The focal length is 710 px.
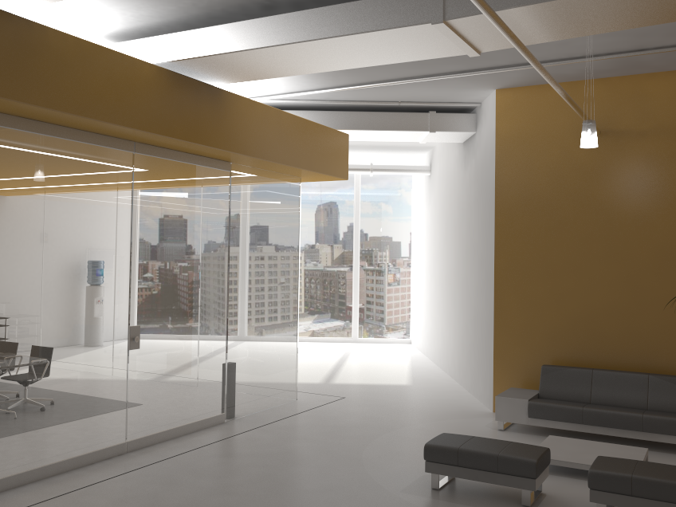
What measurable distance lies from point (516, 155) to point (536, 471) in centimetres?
501

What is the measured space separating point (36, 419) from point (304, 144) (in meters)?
4.93

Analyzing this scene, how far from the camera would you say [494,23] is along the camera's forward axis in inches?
198

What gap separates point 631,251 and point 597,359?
1.46 meters

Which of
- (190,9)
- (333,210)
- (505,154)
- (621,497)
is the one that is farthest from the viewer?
(333,210)

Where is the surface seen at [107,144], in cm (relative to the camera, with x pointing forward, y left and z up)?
(707, 235, 111)

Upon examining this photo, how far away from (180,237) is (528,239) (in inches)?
185

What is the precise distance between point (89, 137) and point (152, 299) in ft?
6.22

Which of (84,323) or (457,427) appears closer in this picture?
(84,323)

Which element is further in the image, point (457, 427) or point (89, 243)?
point (457, 427)

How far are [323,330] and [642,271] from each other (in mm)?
9943

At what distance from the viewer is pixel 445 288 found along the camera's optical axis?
44.4 feet

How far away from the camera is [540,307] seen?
31.6ft

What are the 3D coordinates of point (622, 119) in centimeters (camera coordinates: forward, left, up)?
(919, -366, 172)

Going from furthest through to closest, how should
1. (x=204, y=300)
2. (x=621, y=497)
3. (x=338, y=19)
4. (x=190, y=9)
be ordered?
(x=204, y=300) > (x=190, y=9) > (x=338, y=19) > (x=621, y=497)

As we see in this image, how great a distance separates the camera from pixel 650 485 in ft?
18.4

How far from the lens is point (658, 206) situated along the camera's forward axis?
899 cm

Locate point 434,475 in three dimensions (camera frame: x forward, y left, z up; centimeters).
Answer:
(648, -87, -201)

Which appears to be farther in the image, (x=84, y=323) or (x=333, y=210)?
(x=333, y=210)

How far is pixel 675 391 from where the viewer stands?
8.49 metres

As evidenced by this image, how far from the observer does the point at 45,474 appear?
648 cm

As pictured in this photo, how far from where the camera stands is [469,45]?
249 inches

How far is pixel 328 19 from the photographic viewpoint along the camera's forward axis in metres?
6.23
